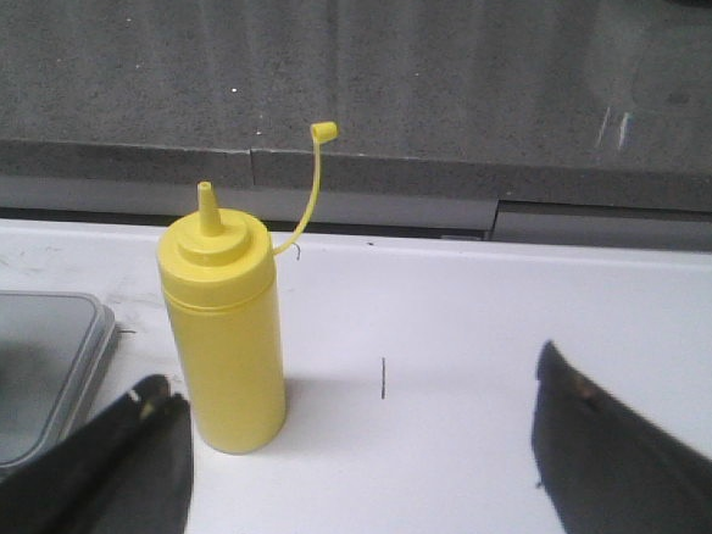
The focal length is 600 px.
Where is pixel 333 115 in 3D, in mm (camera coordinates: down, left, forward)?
(-143, 21, 561)

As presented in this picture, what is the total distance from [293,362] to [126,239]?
0.711 feet

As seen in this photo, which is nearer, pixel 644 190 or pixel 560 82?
pixel 644 190

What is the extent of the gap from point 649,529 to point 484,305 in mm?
447

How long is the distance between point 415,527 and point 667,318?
28.8 cm

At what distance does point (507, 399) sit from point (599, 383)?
74mm

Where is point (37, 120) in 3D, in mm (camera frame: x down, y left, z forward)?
(-132, 286, 534)

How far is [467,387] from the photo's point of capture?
17.95 inches

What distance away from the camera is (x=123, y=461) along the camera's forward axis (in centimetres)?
8.8

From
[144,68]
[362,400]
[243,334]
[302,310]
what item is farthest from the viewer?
[144,68]

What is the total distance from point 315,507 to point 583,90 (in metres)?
0.475

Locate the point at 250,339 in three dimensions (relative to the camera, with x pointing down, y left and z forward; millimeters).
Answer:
(40, 58, 333)

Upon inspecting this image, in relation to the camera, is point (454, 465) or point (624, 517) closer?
point (624, 517)

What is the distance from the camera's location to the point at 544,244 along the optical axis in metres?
0.582

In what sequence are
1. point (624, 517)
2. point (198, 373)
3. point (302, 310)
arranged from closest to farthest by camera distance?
point (624, 517) < point (198, 373) < point (302, 310)

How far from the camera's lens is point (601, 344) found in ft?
1.612

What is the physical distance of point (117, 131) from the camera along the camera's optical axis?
0.527 meters

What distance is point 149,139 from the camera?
1.700ft

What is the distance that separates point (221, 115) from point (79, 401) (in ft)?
0.920

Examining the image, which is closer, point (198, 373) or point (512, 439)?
point (198, 373)

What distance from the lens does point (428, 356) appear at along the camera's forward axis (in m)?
0.475

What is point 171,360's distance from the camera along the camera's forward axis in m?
0.462

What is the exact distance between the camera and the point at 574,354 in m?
0.483
